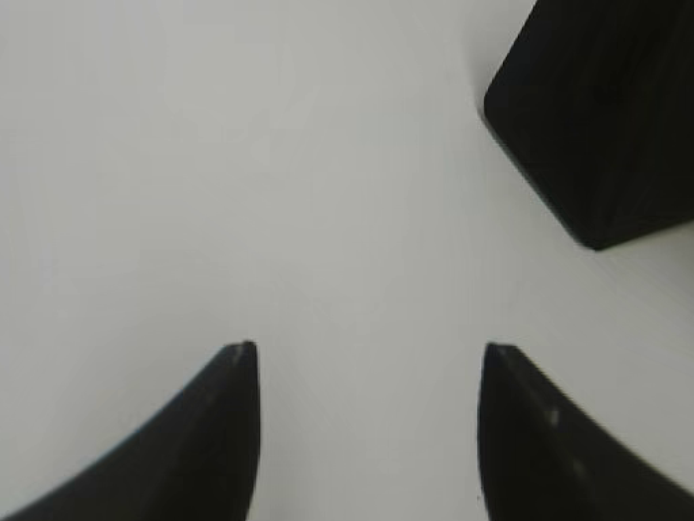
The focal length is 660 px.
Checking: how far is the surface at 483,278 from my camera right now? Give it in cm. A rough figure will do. 42 centimetres
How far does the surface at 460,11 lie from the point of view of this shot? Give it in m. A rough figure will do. 0.60 metres
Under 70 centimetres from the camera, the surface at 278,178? Yes
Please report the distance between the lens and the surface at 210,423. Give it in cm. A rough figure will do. 9 centimetres
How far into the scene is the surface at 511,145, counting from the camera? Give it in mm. 486 millimetres
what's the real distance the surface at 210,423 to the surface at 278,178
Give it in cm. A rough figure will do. 38 centimetres
